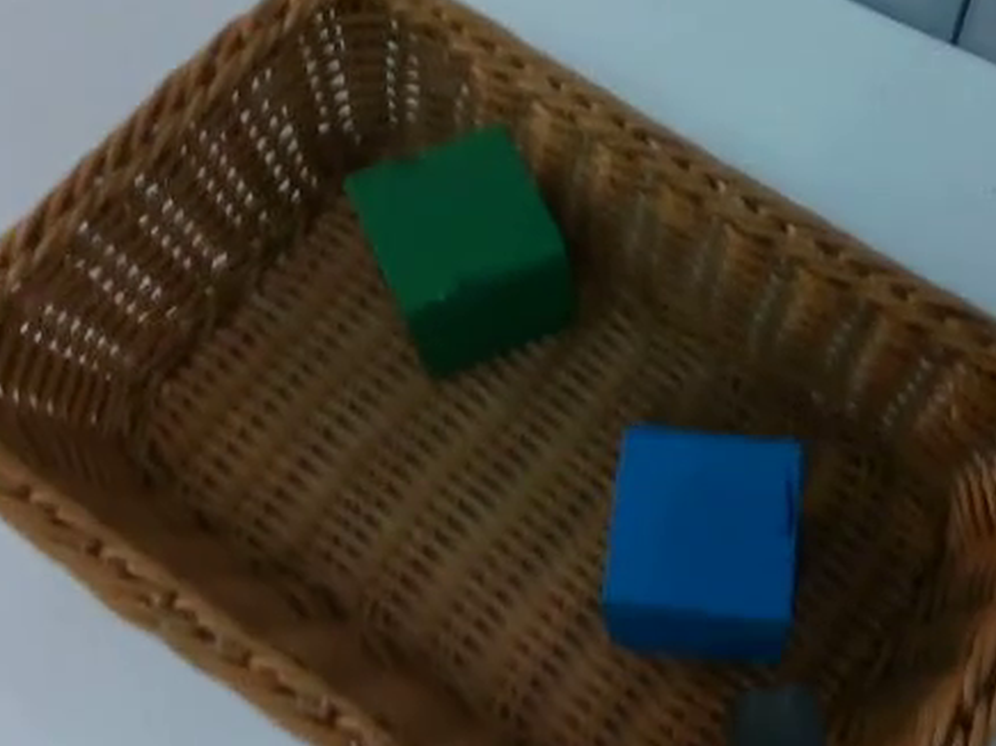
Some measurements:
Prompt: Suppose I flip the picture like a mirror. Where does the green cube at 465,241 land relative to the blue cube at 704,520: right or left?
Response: right

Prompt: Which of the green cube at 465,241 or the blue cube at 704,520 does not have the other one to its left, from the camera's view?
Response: the green cube

